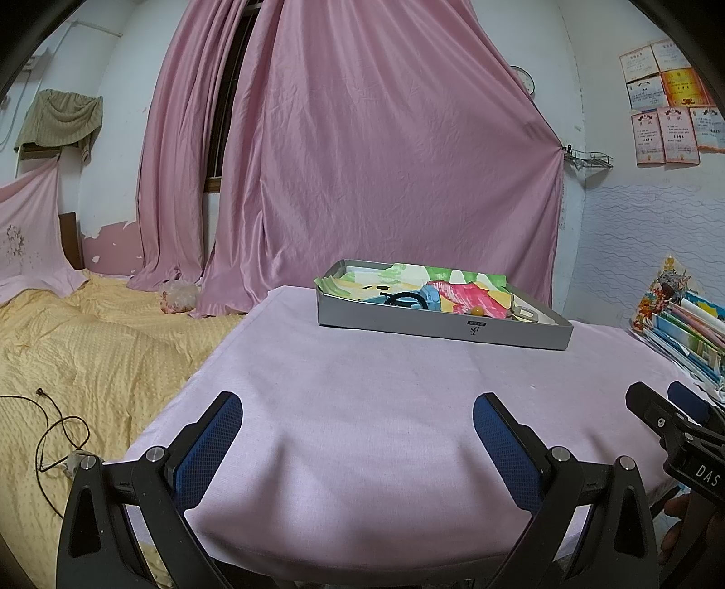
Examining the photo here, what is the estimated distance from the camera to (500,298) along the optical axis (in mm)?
480

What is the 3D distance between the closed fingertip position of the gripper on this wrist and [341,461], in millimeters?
49

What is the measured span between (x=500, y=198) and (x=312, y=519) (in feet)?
4.206

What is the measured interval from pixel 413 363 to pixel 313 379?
0.096m

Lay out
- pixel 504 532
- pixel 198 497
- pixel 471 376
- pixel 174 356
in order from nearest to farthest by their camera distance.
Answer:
pixel 198 497 → pixel 504 532 → pixel 471 376 → pixel 174 356

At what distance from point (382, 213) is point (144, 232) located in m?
1.414

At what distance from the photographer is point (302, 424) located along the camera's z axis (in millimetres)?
166

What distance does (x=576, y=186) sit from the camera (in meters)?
1.039

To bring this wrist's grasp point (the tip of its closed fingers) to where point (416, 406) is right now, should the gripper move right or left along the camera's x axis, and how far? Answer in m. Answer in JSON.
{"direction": "right", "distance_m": 0.043}

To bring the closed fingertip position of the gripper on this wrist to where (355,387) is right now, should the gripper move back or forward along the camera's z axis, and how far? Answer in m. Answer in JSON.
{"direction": "forward", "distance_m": 0.080}

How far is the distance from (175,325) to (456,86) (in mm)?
1532

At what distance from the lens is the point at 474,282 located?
0.516 m

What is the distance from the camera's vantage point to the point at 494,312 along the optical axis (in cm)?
42.7

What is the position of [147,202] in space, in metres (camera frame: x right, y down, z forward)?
(-1.235, -0.664, 1.187)

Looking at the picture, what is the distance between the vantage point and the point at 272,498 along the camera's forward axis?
4.40 inches

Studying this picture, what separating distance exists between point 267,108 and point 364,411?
121.4cm

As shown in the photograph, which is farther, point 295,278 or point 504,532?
point 295,278

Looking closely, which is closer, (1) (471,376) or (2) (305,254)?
(1) (471,376)

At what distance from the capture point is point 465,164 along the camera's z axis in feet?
3.288

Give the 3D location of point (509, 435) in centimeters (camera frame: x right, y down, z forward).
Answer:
(5.0, 3.9, 7.6)

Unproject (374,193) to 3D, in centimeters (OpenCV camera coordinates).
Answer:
(6.7, -49.0, 104.2)

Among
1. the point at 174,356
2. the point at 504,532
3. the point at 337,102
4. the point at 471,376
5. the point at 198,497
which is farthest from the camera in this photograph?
the point at 337,102

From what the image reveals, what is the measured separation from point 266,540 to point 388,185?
1.148 metres

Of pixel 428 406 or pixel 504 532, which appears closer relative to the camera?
pixel 504 532

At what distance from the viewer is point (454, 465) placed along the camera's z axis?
0.468 feet

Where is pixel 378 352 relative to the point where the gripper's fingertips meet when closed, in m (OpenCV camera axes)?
(0.020, 0.000, 0.137)

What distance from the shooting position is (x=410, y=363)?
25.3cm
